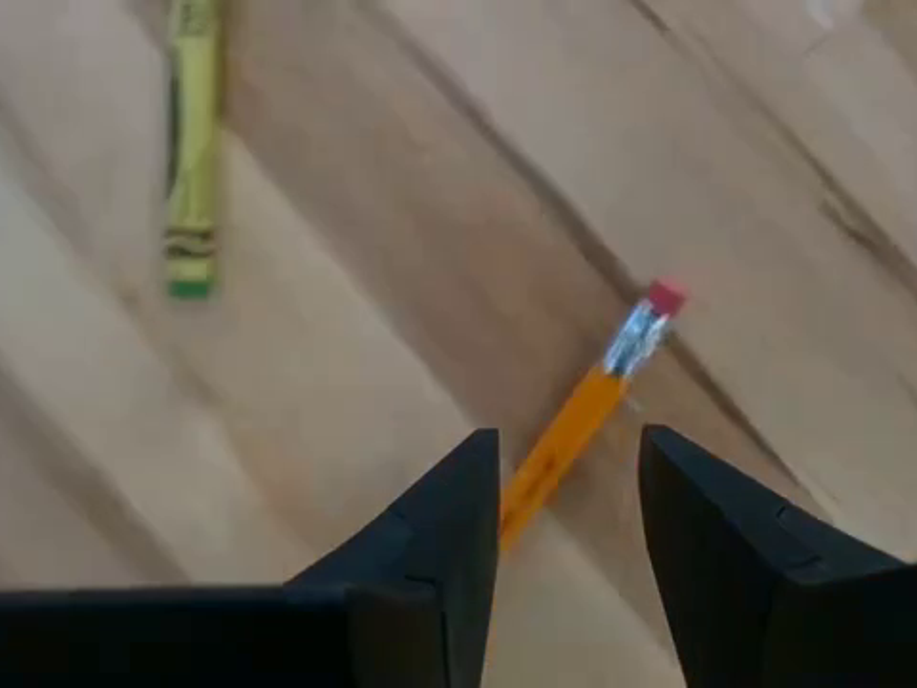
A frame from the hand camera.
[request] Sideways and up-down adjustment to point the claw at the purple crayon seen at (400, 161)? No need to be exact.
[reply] I don't see any purple crayon in this image.
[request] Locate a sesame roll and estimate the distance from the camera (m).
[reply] I can't tell, because I don't see any sesame roll.
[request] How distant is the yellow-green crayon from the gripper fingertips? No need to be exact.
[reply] 0.10 m
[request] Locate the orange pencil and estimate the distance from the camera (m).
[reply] (574, 421), 0.12 m
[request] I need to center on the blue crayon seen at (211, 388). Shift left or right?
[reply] This image doesn't seem to have a blue crayon in it.
